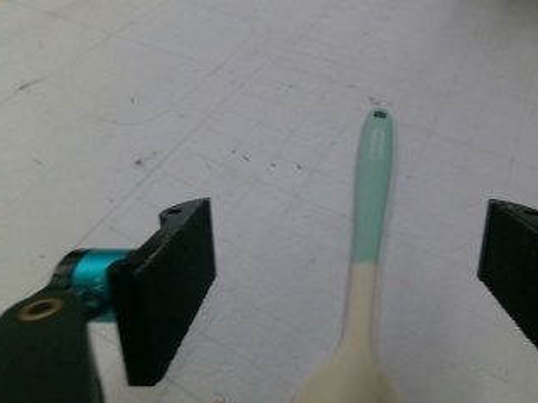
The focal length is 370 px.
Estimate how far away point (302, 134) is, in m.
0.220
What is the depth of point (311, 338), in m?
0.148
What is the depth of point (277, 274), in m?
0.164
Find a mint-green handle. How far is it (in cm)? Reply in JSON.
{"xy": [378, 130], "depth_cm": 22.0}
